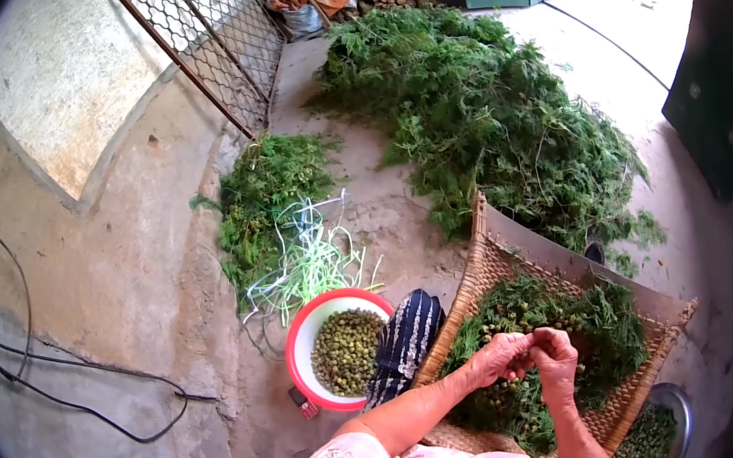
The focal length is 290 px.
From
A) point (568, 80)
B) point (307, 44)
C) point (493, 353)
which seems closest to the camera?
point (493, 353)

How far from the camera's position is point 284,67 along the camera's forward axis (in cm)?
201.5

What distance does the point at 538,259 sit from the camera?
477 millimetres

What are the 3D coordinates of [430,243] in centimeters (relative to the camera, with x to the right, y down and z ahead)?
(23.0, 5.2, 100.9)

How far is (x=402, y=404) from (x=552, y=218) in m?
0.840

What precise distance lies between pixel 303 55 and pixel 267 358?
2.355m

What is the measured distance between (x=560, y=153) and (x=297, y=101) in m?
1.567

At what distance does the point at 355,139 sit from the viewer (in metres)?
1.370

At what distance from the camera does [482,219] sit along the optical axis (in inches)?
19.31

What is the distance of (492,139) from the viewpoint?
974mm

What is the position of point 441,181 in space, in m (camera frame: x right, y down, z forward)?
(0.283, -0.178, 1.044)

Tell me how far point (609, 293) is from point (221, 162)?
4.990 feet

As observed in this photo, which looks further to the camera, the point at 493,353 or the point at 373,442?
the point at 493,353

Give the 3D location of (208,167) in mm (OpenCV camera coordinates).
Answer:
(-747, -289, 1180)

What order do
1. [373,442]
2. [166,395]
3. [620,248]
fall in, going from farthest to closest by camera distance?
[620,248], [166,395], [373,442]

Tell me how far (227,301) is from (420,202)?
0.877m

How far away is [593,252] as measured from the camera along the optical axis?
2.298 feet

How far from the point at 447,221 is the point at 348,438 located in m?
0.825

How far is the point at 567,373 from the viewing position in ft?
0.973

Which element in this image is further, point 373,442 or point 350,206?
point 350,206

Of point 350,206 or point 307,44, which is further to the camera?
point 307,44

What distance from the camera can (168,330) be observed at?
745 millimetres

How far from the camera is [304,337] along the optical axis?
33.86 inches
